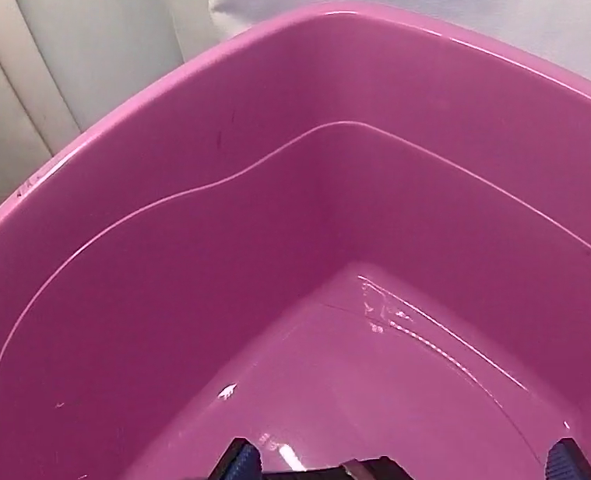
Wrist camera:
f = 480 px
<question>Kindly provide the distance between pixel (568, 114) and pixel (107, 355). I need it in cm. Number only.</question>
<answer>24.0</answer>
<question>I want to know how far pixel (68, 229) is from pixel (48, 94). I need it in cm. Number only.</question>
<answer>20.0</answer>
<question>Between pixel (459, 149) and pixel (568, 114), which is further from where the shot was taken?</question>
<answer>pixel (459, 149)</answer>
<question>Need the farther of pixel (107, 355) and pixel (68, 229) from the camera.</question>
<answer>pixel (107, 355)</answer>
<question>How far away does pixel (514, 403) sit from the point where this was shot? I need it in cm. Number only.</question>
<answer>25.3</answer>
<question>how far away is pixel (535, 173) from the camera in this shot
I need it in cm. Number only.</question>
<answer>18.5</answer>
